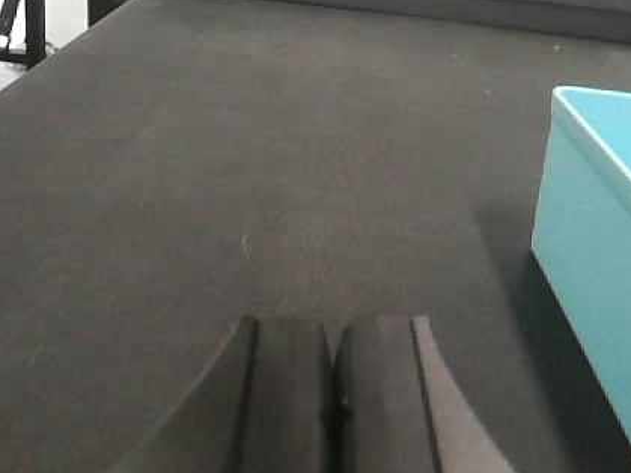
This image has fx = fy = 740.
**What distance separates pixel column 36, row 44 from the camera (centimetres)? Tell me briefly.**
Close to 136.9 cm.

**Depth-wise, which is further back, pixel column 341, row 29 or pixel column 151, row 213? Tell me briefly.**
That would be pixel column 341, row 29.

**Is pixel column 148, row 294 more remote from the camera than pixel column 217, row 169? True or false?**
false

